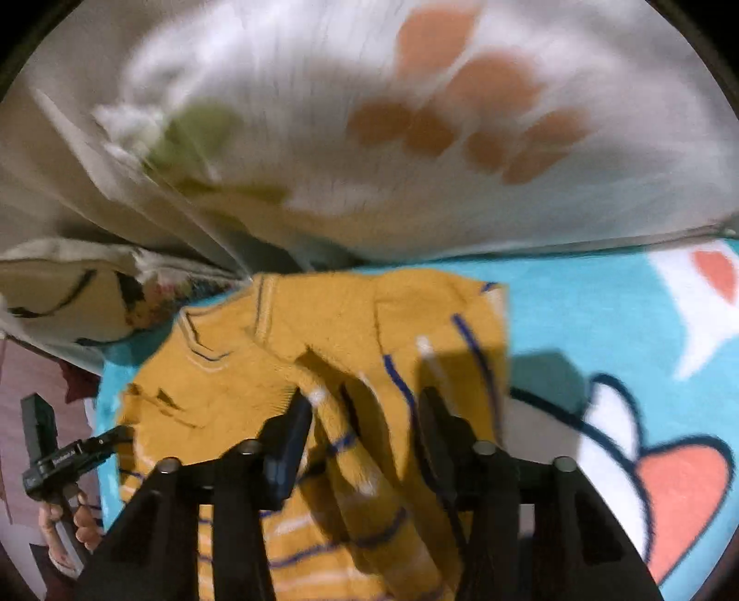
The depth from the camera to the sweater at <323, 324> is 18.8 centimeters.
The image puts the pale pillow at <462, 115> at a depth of 7.3 centimeters.
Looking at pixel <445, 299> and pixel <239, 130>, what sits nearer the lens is pixel <239, 130>.
